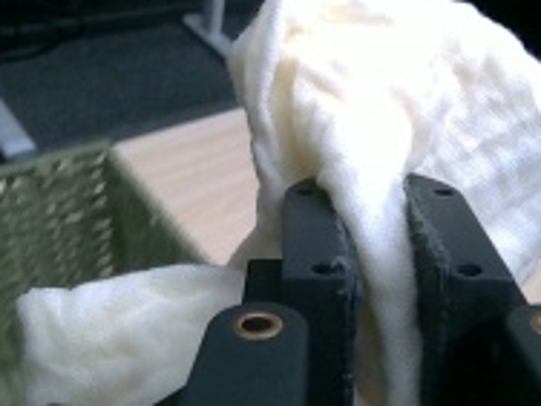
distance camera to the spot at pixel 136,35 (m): 2.03
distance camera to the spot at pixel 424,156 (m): 0.11
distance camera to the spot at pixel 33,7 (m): 2.03
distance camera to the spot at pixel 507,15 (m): 1.45
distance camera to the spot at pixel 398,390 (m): 0.09
